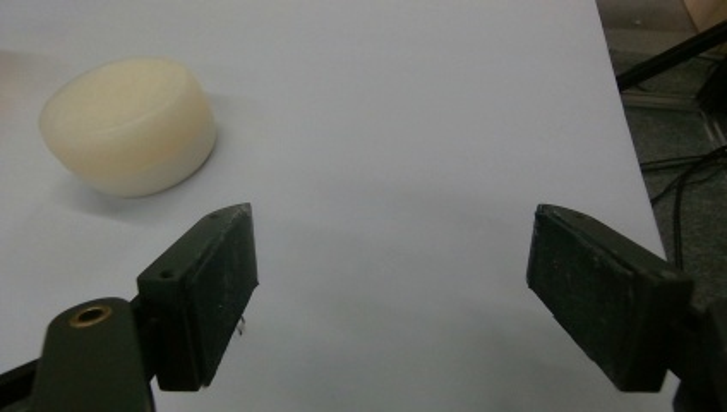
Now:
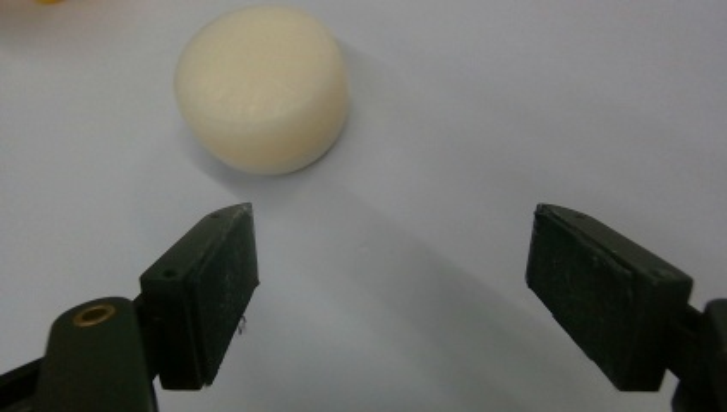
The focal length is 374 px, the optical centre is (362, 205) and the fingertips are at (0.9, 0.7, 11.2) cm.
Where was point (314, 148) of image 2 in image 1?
[187, 153]
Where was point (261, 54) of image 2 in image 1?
[128, 85]
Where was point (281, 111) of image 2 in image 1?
[148, 116]
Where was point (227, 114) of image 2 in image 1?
[97, 127]
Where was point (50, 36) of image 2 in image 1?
out of view
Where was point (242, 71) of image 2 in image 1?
[111, 98]
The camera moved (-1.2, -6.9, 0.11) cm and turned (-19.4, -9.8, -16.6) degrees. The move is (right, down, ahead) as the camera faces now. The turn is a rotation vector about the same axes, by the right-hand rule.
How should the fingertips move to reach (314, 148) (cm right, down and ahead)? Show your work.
Same point in image 1: (187, 153)
Lens distortion: small
With the camera's turn undone = (187, 153) rotated by (19.4, 9.8, 16.6) degrees = (284, -23)
Disparity in y = -23 − 148 = -171 px
Pixels from centre = -23 − 205 = -228 px
Depth = (focal length × move down − pixels from centre × move ahead) ÷ disparity = (374 × (-6.9) − (-228) × 0.11) ÷ (-171) = (-2580.6 − (-25.08)) ÷ (-171) = -2555.52 ÷ (-171) = 14.9 cm
Right of the camera = (x − centre x) × depth ÷ focal length = (314 − 362) × 14.9 ÷ 374 = -1.9 cm
Down from the camera = (y − centre y) × depth ÷ focal length = (148 − 205) × 14.9 ÷ 374 = -2.3 cm
Offset = (right, down, depth) − fingertips = (-1.9, -2.3, 14.9) − (0.9, 0.7, 11.2) = (-2.8, -3.0, 3.7) cm
If I closed now, would that point be between the fingertips? no
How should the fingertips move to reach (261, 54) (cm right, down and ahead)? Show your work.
Same point in image 1: (128, 85)
Lens distortion: small
With the camera's turn undone = (128, 85) rotated by (19.4, 9.8, 16.6) degrees = (237, -124)
Disparity in y = -124 − 54 = -178 px
Pixels from centre = -124 − 205 = -329 px
Depth = (focal length × move down − pixels from centre × move ahead) ÷ disparity = (374 × (-6.9) − (-329) × 0.11) ÷ (-178) = (-2580.6 − (-36.19)) ÷ (-178) = -2544.41 ÷ (-178) = 14.3 cm
Right of the camera = (x − centre x) × depth ÷ focal length = (261 − 362) × 14.3 ÷ 374 = -3.9 cm
Down from the camera = (y − centre y) × depth ÷ focal length = (54 − 205) × 14.3 ÷ 374 = -5.8 cm
Offset = (right, down, depth) − fingertips = (-3.9, -5.8, 14.3) − (0.9, 0.7, 11.2) = (-4.8, -6.5, 3.1) cm
If I closed now, would that point be between the fingertips? no
